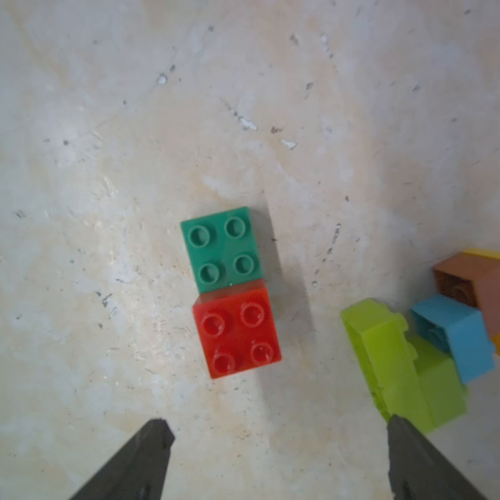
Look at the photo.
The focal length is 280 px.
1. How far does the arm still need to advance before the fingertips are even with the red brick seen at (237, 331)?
roughly 0.029 m
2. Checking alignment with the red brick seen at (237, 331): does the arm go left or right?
left
